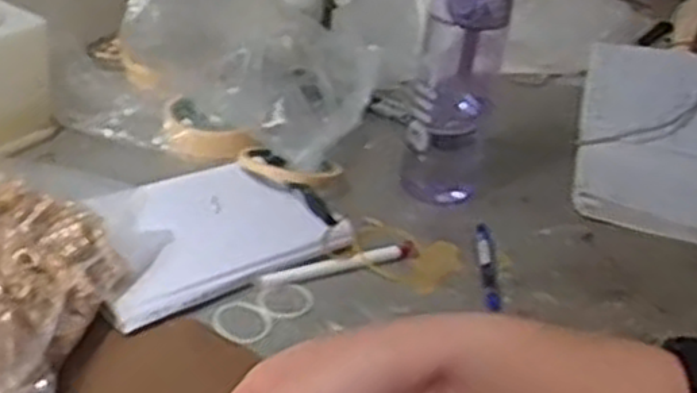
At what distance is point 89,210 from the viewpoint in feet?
2.246

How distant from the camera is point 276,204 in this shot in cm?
80.5

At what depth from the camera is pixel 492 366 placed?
0.404m

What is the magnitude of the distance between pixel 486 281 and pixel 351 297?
112mm

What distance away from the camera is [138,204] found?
0.745 meters

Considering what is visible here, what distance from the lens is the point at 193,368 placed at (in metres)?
0.626

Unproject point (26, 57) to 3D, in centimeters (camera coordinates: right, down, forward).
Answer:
(-27.3, -11.8, 81.0)

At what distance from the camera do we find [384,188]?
89.2cm

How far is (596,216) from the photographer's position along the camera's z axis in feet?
2.888

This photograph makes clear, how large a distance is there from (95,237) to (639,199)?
49.9cm

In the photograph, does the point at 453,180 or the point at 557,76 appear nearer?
the point at 453,180

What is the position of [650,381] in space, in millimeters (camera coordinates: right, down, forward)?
(119, 73, 402)

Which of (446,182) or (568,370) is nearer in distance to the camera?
(568,370)

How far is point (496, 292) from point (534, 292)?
0.034 meters

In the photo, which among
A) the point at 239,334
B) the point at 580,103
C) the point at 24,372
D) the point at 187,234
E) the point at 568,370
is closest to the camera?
the point at 568,370

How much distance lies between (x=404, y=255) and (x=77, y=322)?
0.274 m

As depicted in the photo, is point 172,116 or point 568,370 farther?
point 172,116

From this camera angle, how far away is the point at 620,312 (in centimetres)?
76.8

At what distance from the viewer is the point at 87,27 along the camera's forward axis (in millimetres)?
1004

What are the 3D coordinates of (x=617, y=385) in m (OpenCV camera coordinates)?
(0.107, 0.075, 0.402)

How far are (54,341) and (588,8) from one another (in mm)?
735

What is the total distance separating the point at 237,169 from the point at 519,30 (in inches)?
18.07

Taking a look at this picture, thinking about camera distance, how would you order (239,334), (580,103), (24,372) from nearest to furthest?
1. (24,372)
2. (239,334)
3. (580,103)
